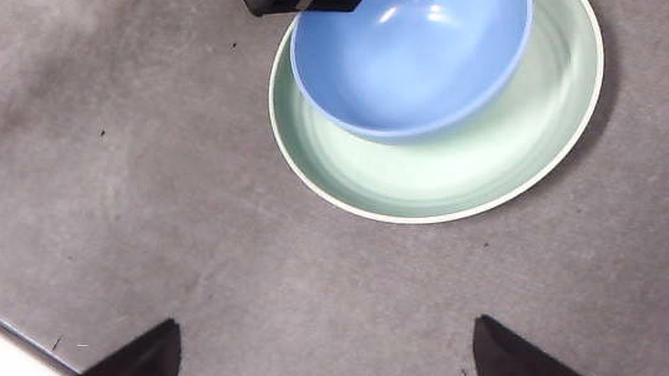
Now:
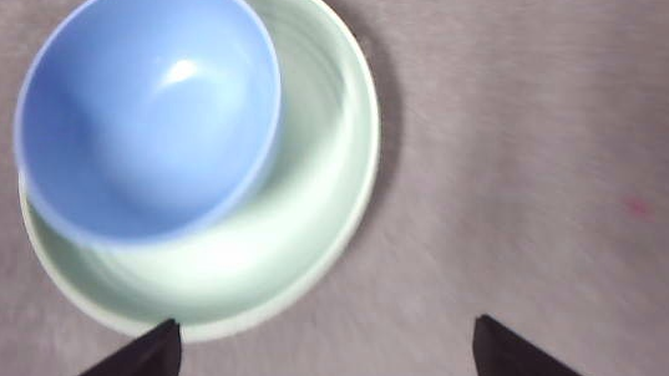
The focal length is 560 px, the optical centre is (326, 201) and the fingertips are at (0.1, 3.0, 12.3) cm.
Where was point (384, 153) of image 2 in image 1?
[592, 122]
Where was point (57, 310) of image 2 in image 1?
[267, 185]
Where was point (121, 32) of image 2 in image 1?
out of view
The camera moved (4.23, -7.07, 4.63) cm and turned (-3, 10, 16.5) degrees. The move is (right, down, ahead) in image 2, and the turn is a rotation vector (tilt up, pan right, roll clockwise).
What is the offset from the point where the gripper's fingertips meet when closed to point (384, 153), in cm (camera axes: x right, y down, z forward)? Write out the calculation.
Same point in image 1: (592, 122)
Lens distortion: small
Corrected for the turn = (592, 122) rotated by (3, -10, -16.5) degrees = (449, 42)
Disparity in y = 42 - 153 = -111 px
Pixels from centre = 42 - 201 = -159 px
Depth = (focal length × move down - pixels from centre × move ahead) / disparity = (560 × (-7.07) - (-159) × 4.63) / (-111) = (-3959.2 - (-736.17)) / (-111) = -3223.03 / (-111) = 29.0 cm
Right of the camera = (x - centre x) × depth / focal length = (384 - 326) × 29.0 / 560 = 3.0 cm
Down from the camera = (y - centre y) × depth / focal length = (153 - 201) × 29.0 / 560 = -2.5 cm
From the fingertips = (right, down, depth) - fingertips = (3.0, -2.5, 29.0) - (0.1, 3.0, 12.3) = (2.9, -5.5, 16.7) cm
Would the fingertips close on that exact spot? no
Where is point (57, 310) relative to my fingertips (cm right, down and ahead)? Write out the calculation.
Same point in image 1: (267, 185)
Lens distortion: small
Corrected for the turn = (267, 185) rotated by (3, -10, -16.5) degrees = (160, 187)
Disparity in y = 187 - 310 = -123 px
Pixels from centre = 187 - 201 = -14 px
Depth = (focal length × move down - pixels from centre × move ahead) / disparity = (560 × (-7.07) - (-14) × 4.63) / (-123) = (-3959.2 - (-64.82)) / (-123) = -3894.38 / (-123) = 31.7 cm
Right of the camera = (x - centre x) × depth / focal length = (57 - 326) × 31.7 / 560 = -15.2 cm
Down from the camera = (y - centre y) × depth / focal length = (310 - 201) × 31.7 / 560 = 6.2 cm
From the fingertips = (right, down, depth) - fingertips = (-15.2, 6.2, 31.7) - (0.1, 3.0, 12.3) = (-15.3, 3.2, 19.4) cm
Would the fingertips close on that exact spot? no
